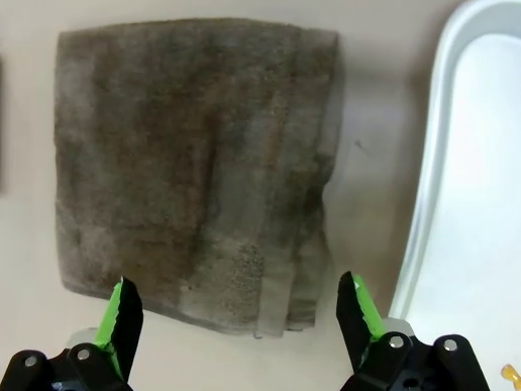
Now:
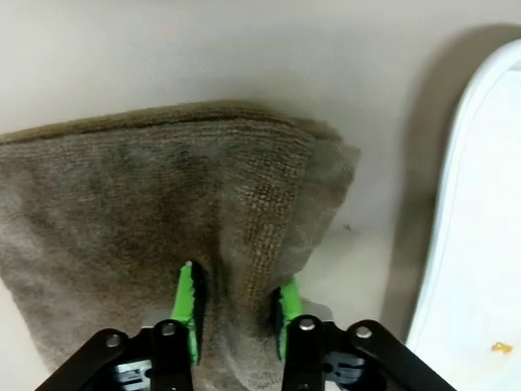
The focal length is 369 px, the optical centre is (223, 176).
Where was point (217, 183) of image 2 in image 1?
[230, 70]
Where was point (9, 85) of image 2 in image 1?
out of view
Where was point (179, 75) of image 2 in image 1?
[225, 1]
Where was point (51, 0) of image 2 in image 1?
out of view
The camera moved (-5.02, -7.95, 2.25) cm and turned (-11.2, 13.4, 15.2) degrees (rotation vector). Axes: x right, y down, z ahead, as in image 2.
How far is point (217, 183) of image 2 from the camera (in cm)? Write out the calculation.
In image 1: (230, 70)
Lens distortion: small
With the camera's turn undone = (230, 70) rotated by (11.2, -13.4, -15.2) degrees = (98, -4)
Shift in y = -4 - 183 = -187 px
Pixels from centre = -4 - 176 = -180 px
Depth = (focal length * move down - pixels from centre * move ahead) / shift = (369 * (-7.95) - (-180) * 2.25) / (-187) = (-2933.55 - (-405)) / (-187) = -2528.55 / (-187) = 13.5 cm
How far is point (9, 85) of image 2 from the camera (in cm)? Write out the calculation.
In image 1: out of view, so can't triangulate
Estimated depth ~ 12.8 cm
